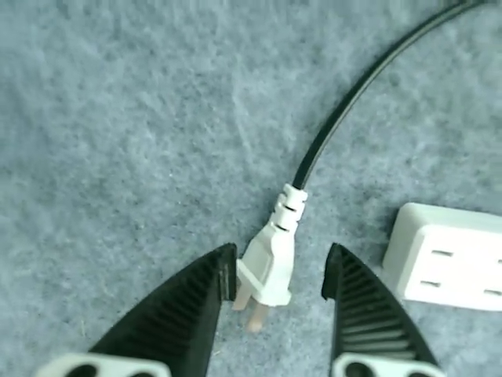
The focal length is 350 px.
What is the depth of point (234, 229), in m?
0.132
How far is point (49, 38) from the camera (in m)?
0.111
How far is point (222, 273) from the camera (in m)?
0.109
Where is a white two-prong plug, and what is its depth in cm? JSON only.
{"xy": [271, 271], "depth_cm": 12.2}
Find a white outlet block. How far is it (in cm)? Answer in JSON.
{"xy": [452, 254], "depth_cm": 11.3}
